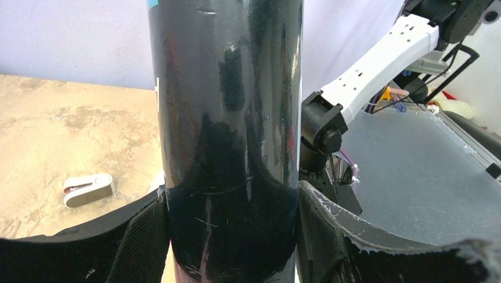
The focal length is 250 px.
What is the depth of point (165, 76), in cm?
9.0
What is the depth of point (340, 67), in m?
0.696
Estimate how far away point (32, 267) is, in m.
0.049
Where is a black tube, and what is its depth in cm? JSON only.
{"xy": [225, 42], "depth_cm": 8.0}
